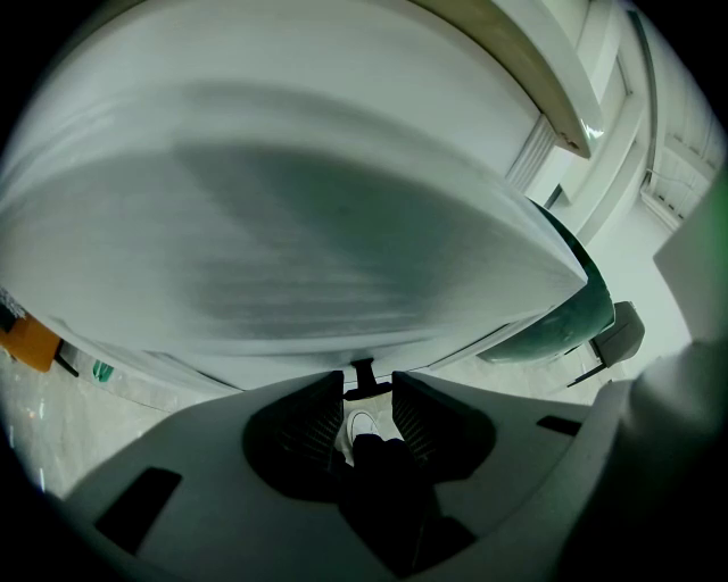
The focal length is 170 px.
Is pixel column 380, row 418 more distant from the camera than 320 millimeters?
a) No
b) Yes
b
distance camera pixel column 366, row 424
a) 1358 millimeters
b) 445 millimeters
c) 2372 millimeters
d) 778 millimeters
b
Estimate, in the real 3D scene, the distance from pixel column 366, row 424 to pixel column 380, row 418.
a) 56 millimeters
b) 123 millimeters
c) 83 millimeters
a
